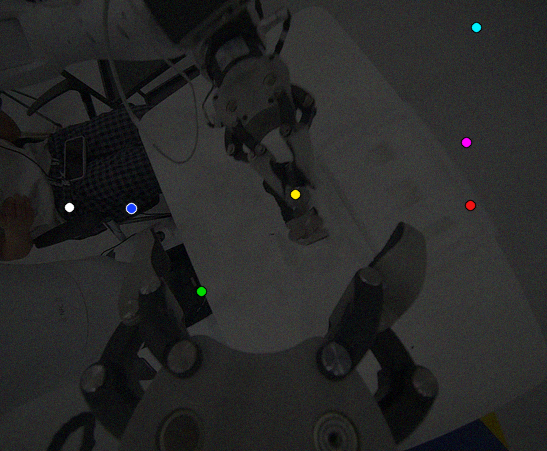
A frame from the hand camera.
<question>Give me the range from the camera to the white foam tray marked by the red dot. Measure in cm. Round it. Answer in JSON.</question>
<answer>{"estimate_cm": 36}</answer>
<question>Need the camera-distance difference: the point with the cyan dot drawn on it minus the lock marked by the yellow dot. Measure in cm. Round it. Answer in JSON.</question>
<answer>{"estimate_cm": 78}</answer>
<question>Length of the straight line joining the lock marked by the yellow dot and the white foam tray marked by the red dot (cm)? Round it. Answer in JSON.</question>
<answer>{"estimate_cm": 40}</answer>
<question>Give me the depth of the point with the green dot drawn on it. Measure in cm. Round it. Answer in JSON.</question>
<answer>{"estimate_cm": 85}</answer>
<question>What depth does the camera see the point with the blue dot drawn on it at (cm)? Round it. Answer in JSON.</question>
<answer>{"estimate_cm": 70}</answer>
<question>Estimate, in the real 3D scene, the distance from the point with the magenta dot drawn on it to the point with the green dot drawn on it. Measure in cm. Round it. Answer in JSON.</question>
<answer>{"estimate_cm": 140}</answer>
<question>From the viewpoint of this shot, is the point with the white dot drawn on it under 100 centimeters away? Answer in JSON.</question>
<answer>{"estimate": true}</answer>
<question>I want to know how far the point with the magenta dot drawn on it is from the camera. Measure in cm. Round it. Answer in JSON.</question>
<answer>{"estimate_cm": 92}</answer>
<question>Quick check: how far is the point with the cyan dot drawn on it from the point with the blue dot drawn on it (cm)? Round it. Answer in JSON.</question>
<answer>{"estimate_cm": 191}</answer>
